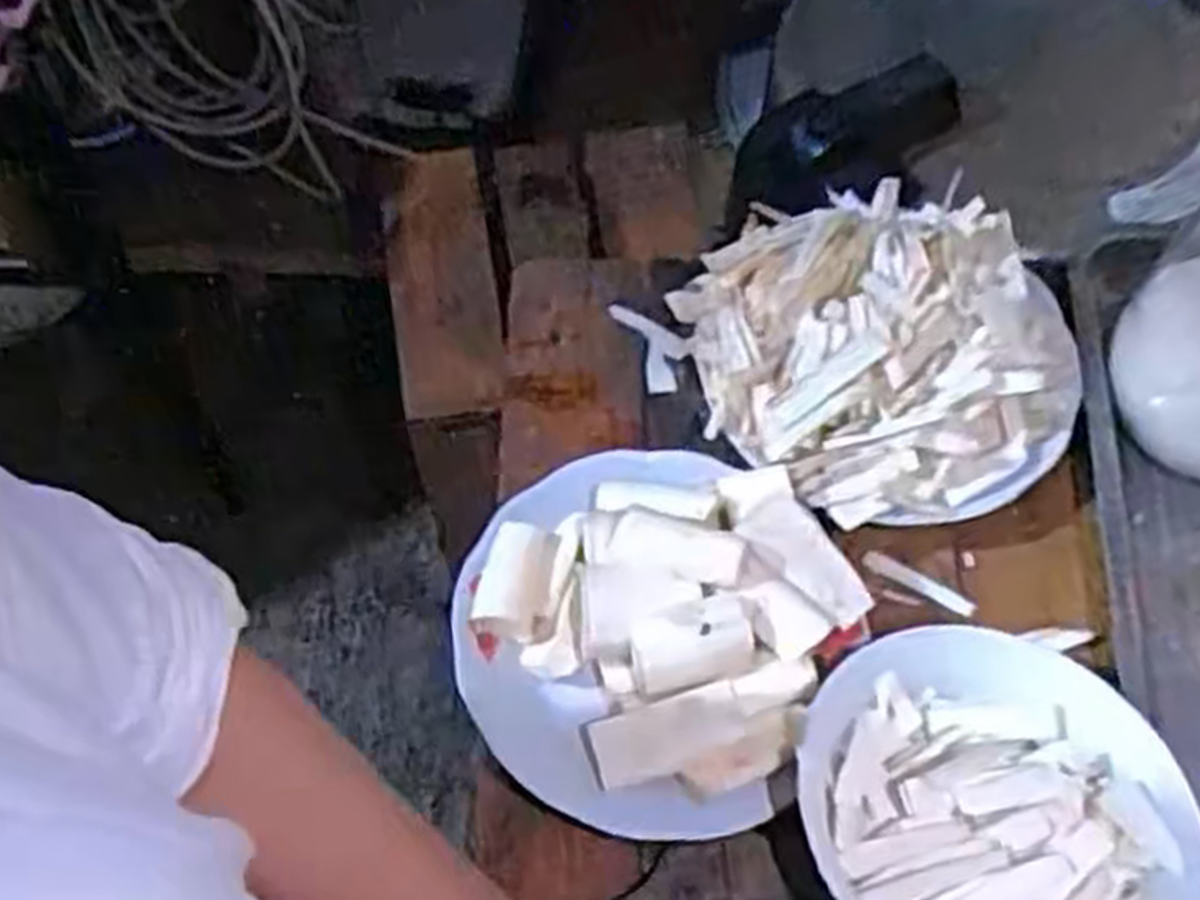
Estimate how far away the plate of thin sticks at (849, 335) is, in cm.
68.5
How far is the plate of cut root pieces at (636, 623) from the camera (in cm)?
63.4
